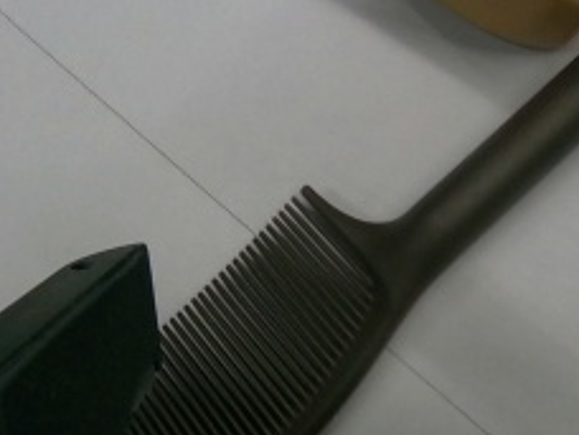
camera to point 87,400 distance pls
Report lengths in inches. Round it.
Around 3 inches.
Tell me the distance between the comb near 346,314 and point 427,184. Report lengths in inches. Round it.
Around 2 inches, point to point.
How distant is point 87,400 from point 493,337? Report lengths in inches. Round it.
4 inches or so.
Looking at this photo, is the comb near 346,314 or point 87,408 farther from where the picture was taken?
The comb near 346,314, I'd say.
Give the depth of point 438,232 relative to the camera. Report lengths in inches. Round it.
The camera is 6 inches from point 438,232.
